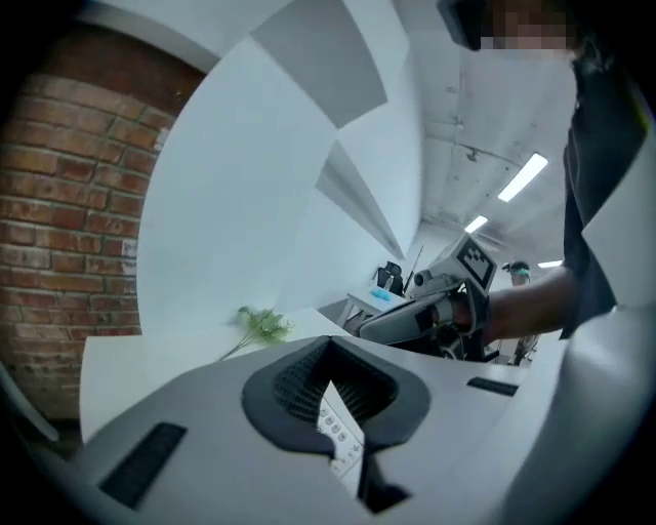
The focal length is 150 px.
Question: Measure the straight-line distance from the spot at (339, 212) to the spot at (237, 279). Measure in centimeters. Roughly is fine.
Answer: ~72 cm

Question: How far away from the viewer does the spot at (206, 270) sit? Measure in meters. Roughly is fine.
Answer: ~0.30 m

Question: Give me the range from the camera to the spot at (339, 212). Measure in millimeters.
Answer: ~926 mm

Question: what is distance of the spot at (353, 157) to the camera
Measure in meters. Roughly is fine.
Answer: ~0.58 m

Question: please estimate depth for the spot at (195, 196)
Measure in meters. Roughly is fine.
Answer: ~0.23 m

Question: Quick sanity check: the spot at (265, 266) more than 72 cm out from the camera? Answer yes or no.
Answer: no

